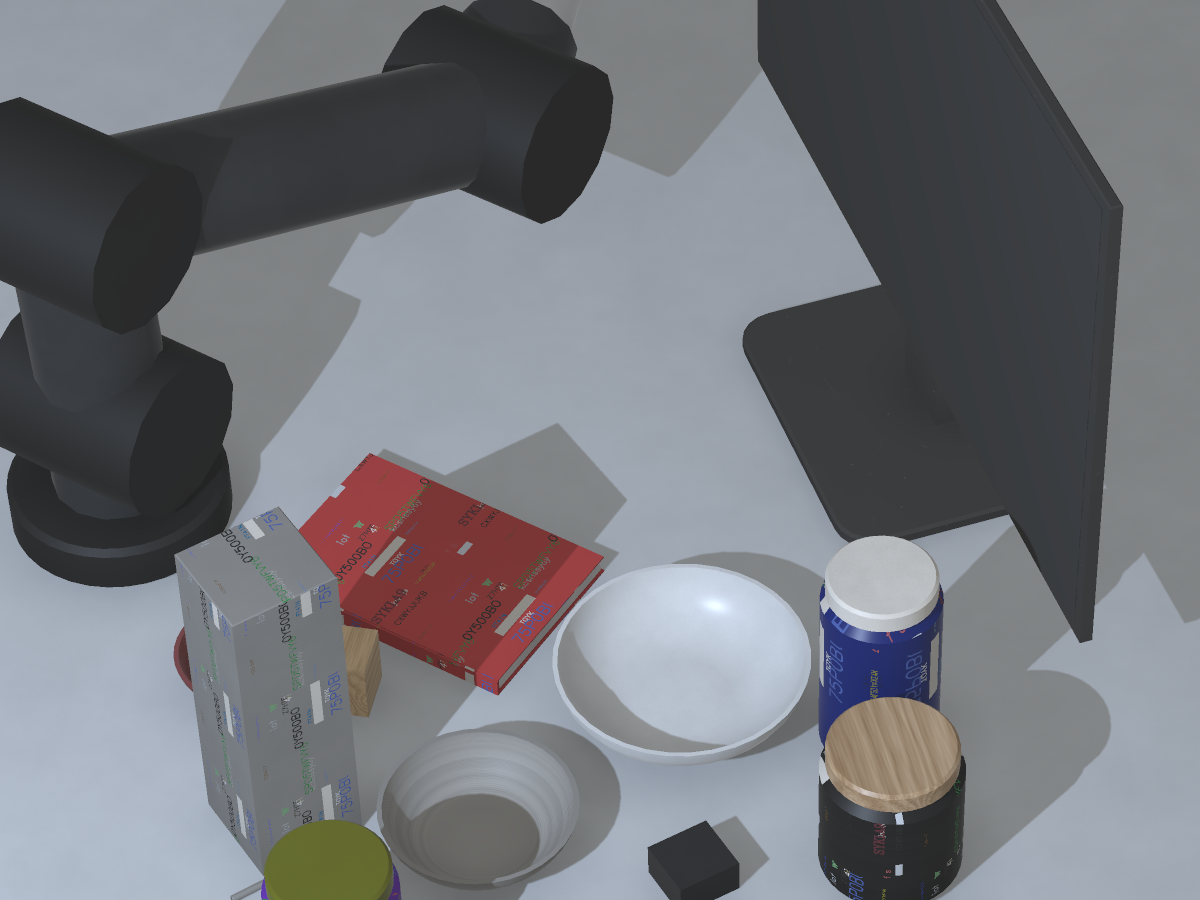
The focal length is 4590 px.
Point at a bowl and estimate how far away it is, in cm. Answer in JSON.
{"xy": [681, 663], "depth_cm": 282.4}
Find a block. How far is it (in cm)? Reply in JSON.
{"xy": [694, 865], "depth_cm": 268.7}
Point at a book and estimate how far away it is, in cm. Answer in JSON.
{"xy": [446, 572], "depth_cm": 287.1}
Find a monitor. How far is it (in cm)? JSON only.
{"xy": [962, 291], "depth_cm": 278.8}
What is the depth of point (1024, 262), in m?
2.65
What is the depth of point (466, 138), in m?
2.90
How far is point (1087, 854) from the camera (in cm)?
271.4
